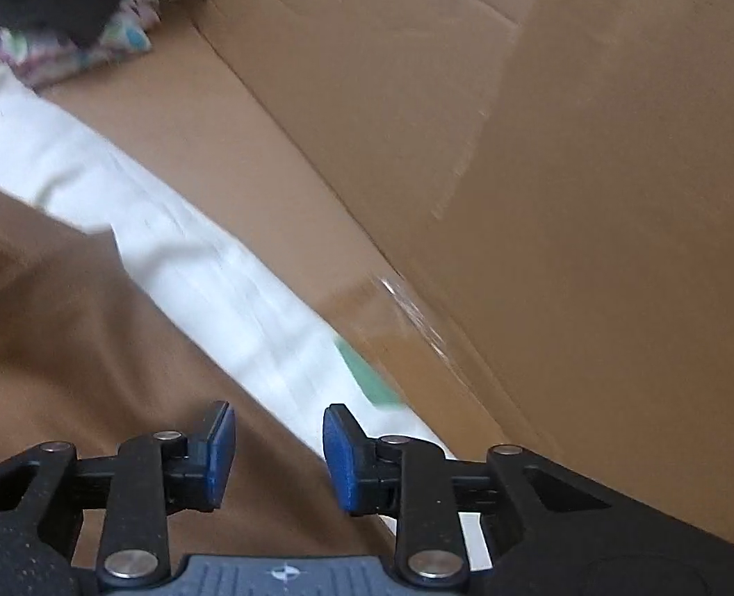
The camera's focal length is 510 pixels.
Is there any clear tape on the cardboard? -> Yes, a strip of shiny clear tape is stuck to the cardboard.
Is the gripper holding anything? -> No, its jaws are empty.
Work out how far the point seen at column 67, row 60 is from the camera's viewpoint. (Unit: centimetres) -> about 30.6 centimeters
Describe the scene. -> A black gripper with blue pads reaches into what looks like a cardboard box. Brown fabric lies beside a white cloth with a green patch, and a colourful patterned item and something dark are in the upper left corner.
